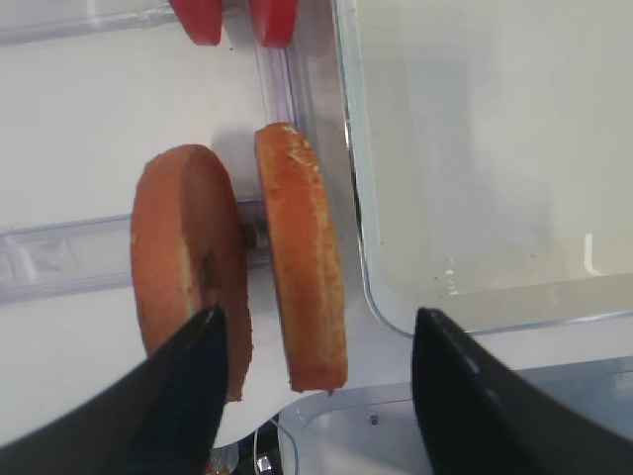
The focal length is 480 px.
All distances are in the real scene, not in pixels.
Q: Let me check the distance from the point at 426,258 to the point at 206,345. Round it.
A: Roughly 16 cm.
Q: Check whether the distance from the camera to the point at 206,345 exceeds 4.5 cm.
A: Yes
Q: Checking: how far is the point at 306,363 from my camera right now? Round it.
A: Looks like 14 cm.
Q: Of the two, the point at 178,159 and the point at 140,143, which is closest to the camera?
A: The point at 178,159 sits closer.
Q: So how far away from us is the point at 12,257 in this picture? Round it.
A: 23 cm, roughly.
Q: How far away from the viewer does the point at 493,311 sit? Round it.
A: 23 cm.
